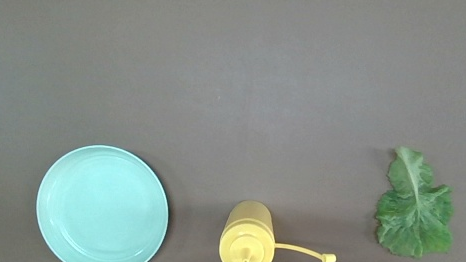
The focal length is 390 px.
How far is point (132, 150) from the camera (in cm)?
58.6
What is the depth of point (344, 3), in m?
0.555
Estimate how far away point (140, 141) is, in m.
0.584
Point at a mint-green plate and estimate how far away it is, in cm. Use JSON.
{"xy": [103, 208], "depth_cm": 59.1}
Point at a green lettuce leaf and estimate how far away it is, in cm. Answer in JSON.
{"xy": [414, 214], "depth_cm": 57.1}
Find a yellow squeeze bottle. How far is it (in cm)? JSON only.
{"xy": [247, 241], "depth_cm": 42.4}
